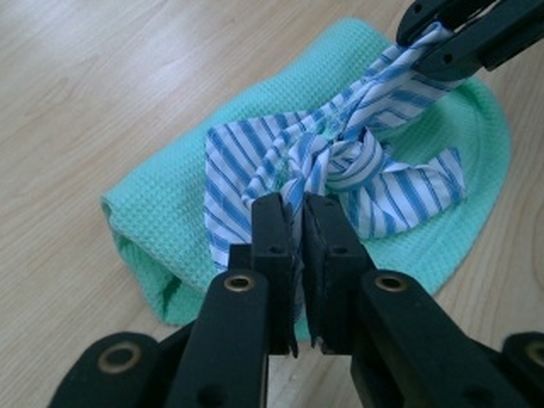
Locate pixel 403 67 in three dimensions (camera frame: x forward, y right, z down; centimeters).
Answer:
(13.4, 4.7, -4.9)

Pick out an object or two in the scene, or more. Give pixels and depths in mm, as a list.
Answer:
- blue-striped cloth strip (335, 162): 116 mm

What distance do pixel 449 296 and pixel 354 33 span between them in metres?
0.130

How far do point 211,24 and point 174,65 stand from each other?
0.145 feet

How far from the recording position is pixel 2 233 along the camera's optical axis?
17.7cm

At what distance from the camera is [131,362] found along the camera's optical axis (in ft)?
0.179

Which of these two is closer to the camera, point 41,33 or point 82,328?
point 82,328

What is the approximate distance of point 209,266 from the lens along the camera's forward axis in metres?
0.128

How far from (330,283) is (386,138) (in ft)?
0.399

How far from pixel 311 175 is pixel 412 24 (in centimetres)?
7.6

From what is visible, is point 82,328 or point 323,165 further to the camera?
point 82,328

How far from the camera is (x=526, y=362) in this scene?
0.055m

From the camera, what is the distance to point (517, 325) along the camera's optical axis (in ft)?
0.455

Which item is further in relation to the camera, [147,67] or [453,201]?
[147,67]

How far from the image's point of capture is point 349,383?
0.133 meters

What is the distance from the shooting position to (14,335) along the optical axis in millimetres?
151

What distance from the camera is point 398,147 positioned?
0.179 metres

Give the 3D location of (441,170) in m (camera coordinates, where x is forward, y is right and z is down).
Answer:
(0.166, 0.074, -0.015)
